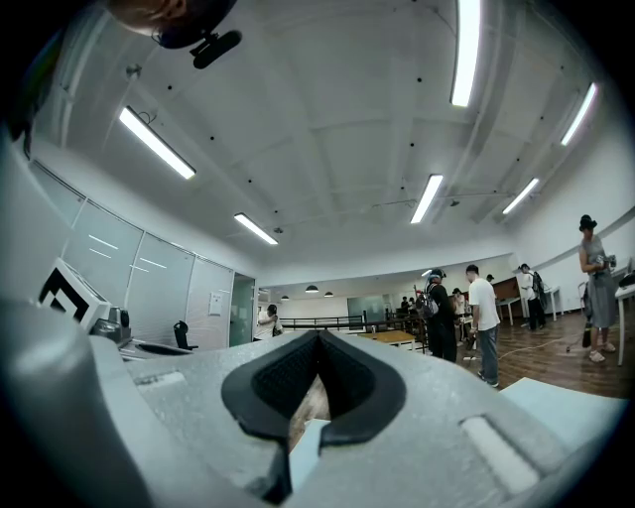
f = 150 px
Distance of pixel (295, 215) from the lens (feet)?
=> About 12 ft.
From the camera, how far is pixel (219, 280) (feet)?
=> About 10 ft.
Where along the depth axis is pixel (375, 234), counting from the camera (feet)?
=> About 13 ft.
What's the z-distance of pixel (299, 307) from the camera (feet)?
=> About 21 ft.
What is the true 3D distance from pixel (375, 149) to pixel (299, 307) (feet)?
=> About 20 ft.
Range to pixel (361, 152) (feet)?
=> About 7 ft.
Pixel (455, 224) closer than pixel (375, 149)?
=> No.
